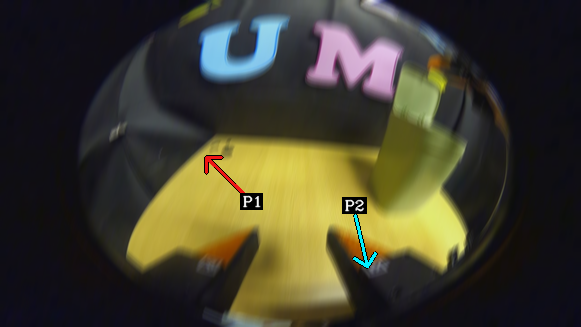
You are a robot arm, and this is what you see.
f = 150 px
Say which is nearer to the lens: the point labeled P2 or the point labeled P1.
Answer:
The point labeled P2.
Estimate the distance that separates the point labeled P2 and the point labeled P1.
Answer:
25.2 inches.
